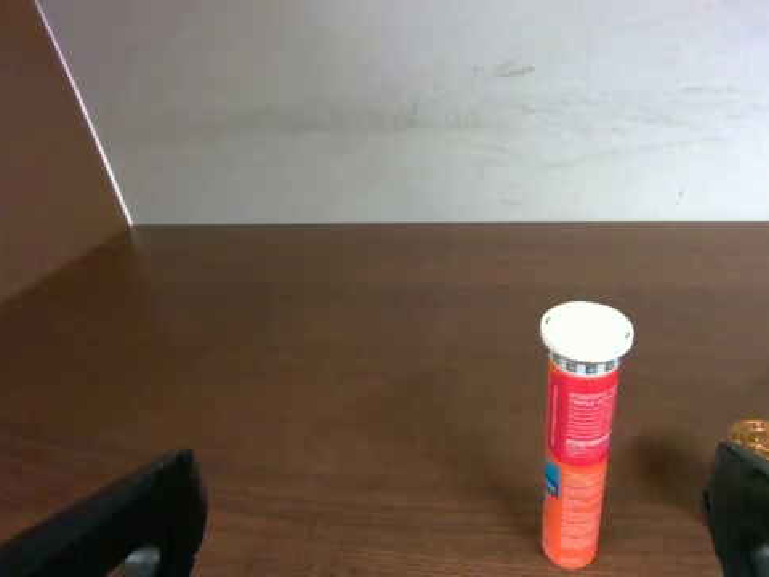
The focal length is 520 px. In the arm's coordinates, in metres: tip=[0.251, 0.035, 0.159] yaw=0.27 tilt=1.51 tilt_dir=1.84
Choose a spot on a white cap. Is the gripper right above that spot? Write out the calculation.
White cap: pixel (587, 332)
Going straight down, the gripper lands: below the picture
Error right in the picture ≈ 0.044 m
Error up in the picture ≈ 0.088 m
Picture right, in the arm's axes = (cos(yaw), sin(yaw)) = (cos(0.27), sin(0.27)) = (0.964, 0.267)
Picture up, in the arm's axes = (-sin(yaw), cos(yaw)) = (-0.267, 0.964)
Move = error right · picture right + error up · picture up = 0.044 · (0.964, 0.267) + 0.088 · (-0.267, 0.964) = (0.019, 0.097) m
Target = tip + move = (0.251, 0.035) + (0.019, 0.097) = (0.270, 0.132) m
Distance to move = √(0.019² + 0.097²) = 0.099 m
Lined up (within 0.02 m)? 0.099 ≥ 0.02, so no
